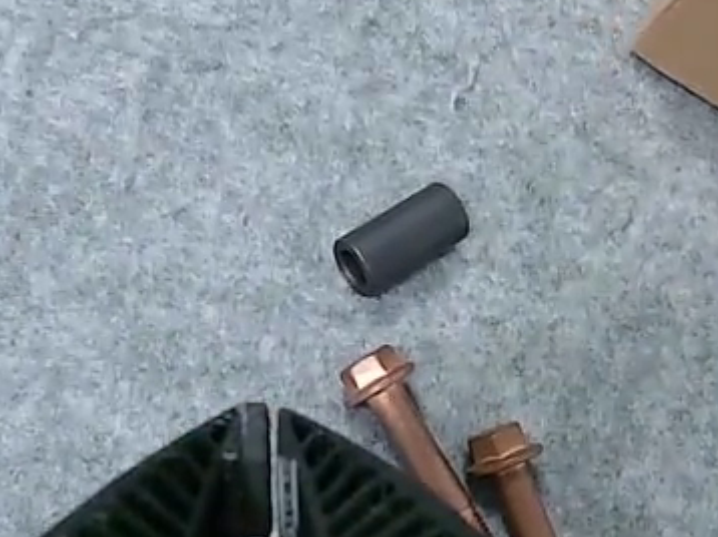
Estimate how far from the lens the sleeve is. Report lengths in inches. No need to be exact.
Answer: In this image, the depth of the sleeve is roughly 9in.
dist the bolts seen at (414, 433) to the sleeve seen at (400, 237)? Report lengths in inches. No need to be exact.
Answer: The bolts and the sleeve sit about 2in from each other.
